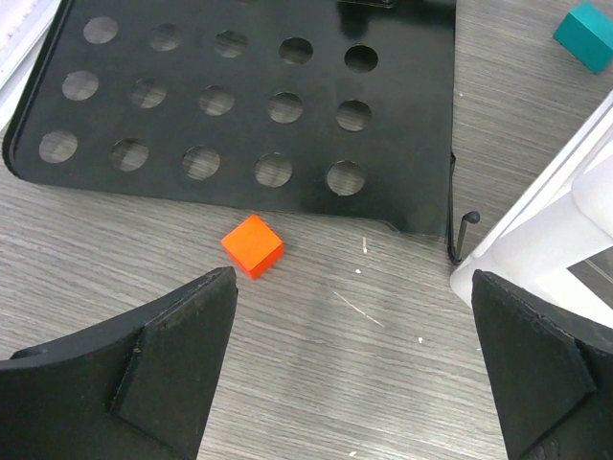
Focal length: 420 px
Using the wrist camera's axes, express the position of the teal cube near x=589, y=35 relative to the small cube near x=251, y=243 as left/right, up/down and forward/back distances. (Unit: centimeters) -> 24.1 centimetres to the right, then 16.1 centimetres up, then 9.0 centimetres forward.
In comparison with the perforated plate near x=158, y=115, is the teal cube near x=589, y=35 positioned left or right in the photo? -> Right.
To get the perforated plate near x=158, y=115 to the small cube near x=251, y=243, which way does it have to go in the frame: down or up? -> Down.
